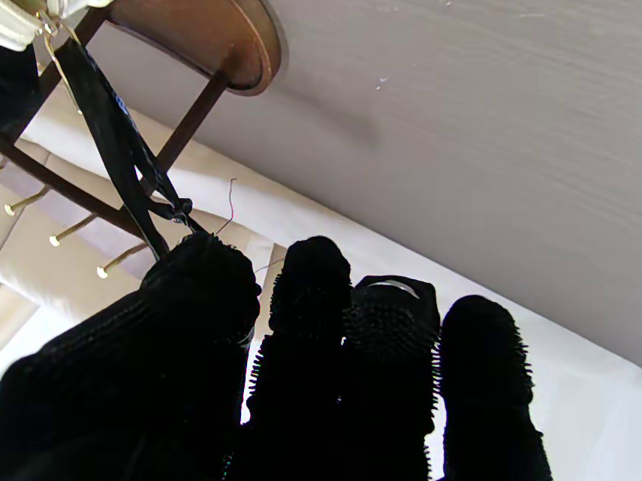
(1) Measure the spot at pixel x=576, y=192 to the spot at pixel x=481, y=71, straight line. Answer in m.
Solution: About 0.097 m.
(2) Need the closer of the spot at pixel x=481, y=71 and the spot at pixel x=522, y=476 to the camera.
Solution: The spot at pixel x=522, y=476.
(3) Measure how much further back the spot at pixel x=564, y=371 is relative to the spot at pixel x=368, y=42. Answer in m.
Solution: About 0.209 m.
(4) Is it the spot at pixel x=550, y=44 or the spot at pixel x=260, y=182 that's closer to the camera?
Solution: The spot at pixel x=550, y=44.
(5) Say the depth of the spot at pixel x=576, y=192. Answer in m.
Solution: About 0.262 m.
(6) Now find how far the spot at pixel x=522, y=476 is from the spot at pixel x=260, y=182. Answer in m.
Solution: About 0.460 m.
(7) How far is the spot at pixel x=564, y=371 away from the spot at pixel x=368, y=42, in m?
Solution: About 0.387 m.
